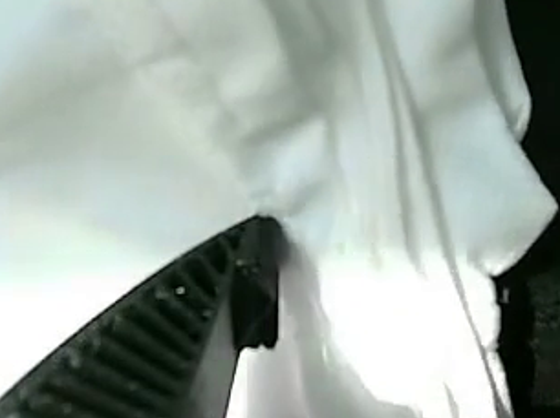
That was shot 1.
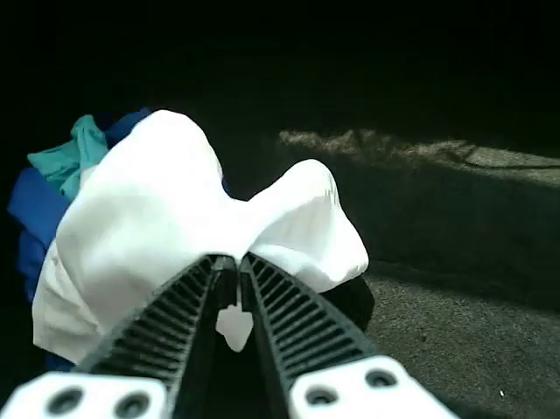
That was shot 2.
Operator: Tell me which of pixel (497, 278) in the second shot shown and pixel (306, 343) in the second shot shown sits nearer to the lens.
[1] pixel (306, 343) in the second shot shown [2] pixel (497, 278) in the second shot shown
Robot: [1] pixel (306, 343) in the second shot shown
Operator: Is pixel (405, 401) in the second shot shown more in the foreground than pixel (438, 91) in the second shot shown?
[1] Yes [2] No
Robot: [1] Yes
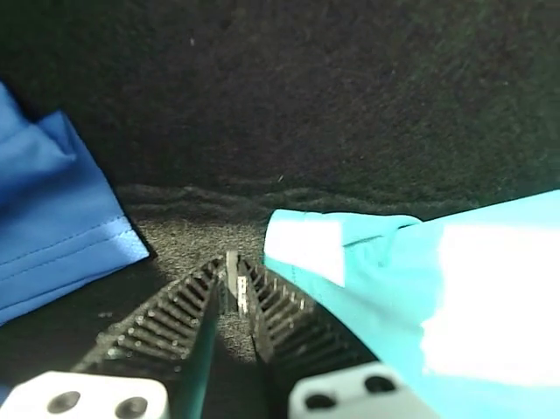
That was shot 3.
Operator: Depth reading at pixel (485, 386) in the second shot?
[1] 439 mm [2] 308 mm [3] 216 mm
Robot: [2] 308 mm
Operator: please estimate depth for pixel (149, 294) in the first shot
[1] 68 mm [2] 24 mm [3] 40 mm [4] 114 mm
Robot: [4] 114 mm
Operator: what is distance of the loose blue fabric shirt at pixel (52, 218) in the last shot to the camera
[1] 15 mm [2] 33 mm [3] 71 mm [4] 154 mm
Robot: [4] 154 mm
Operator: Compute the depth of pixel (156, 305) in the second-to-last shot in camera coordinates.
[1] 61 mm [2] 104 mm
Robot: [2] 104 mm
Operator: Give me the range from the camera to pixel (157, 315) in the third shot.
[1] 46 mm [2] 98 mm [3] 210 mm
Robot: [2] 98 mm
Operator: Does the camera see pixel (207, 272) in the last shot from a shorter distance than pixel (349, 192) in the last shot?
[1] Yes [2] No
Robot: [1] Yes
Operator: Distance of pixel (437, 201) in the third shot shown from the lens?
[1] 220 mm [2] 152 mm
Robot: [2] 152 mm
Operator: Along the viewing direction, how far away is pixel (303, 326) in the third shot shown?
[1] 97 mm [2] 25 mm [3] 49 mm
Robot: [1] 97 mm
